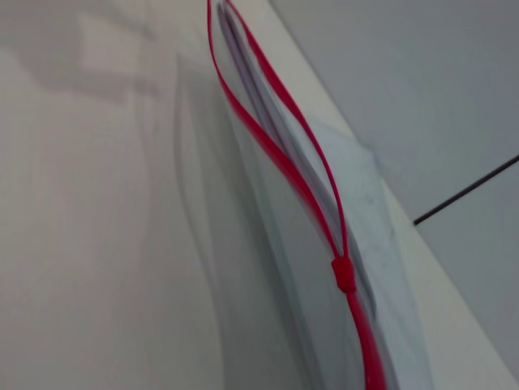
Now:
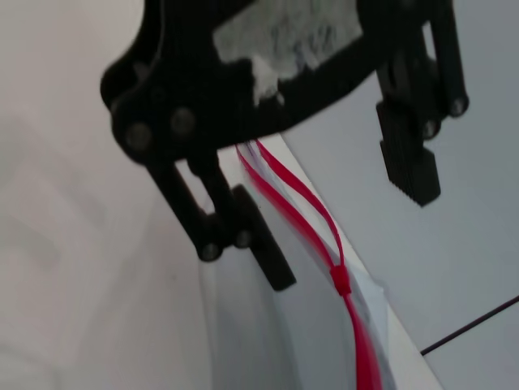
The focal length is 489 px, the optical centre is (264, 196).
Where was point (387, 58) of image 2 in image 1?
moved
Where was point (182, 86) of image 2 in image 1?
moved
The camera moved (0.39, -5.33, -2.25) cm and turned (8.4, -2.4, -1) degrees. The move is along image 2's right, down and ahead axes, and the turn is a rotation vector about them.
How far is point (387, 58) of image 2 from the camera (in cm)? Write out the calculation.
Same point in image 1: it moved, so can't triangulate
Estimated depth ≈ 7.4 cm
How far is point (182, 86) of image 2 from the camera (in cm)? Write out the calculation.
Same point in image 1: it moved, so can't triangulate
Estimated depth ≈ 6.3 cm
